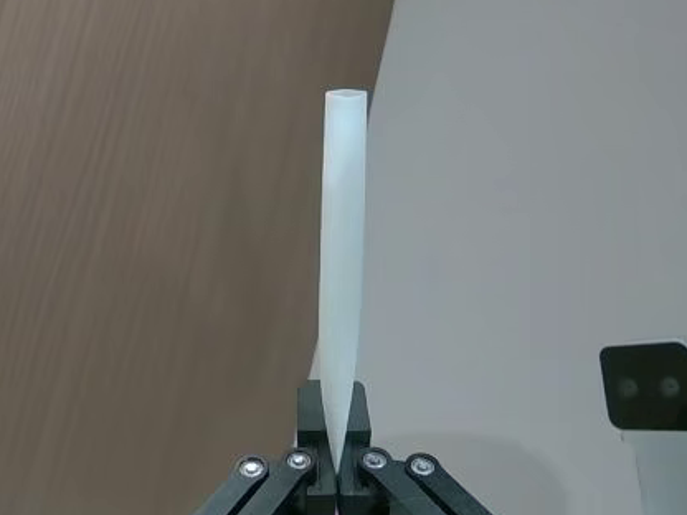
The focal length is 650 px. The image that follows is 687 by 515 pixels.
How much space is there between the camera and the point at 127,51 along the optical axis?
1.496 ft

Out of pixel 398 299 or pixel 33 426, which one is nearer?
pixel 33 426

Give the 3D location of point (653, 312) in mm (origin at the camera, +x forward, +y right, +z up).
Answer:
(737, 342, -61)

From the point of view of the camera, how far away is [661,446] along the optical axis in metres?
0.31

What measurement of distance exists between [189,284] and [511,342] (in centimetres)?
41.0

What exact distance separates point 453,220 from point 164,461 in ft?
1.49

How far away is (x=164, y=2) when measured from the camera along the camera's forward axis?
48.1 cm

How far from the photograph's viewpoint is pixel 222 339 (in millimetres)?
645

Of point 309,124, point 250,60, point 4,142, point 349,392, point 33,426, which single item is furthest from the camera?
point 309,124

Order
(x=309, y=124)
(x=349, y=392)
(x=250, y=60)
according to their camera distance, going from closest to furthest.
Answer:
(x=349, y=392) → (x=250, y=60) → (x=309, y=124)

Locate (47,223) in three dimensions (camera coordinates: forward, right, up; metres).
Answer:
(0.417, -0.196, 0.022)

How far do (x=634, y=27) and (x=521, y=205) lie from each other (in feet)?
0.78

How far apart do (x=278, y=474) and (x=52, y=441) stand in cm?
36.8

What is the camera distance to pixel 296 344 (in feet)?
2.65

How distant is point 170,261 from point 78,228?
112 millimetres

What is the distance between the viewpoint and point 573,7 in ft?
2.60

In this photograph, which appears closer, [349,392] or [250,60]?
[349,392]

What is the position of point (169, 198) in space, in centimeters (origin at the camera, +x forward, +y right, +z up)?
(52.8, -14.3, 4.8)

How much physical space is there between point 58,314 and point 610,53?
0.67 m

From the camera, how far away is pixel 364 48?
82.6cm

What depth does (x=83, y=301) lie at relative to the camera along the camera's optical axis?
46.0 cm

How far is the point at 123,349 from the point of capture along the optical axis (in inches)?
20.08

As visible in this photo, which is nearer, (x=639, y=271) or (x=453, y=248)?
(x=639, y=271)
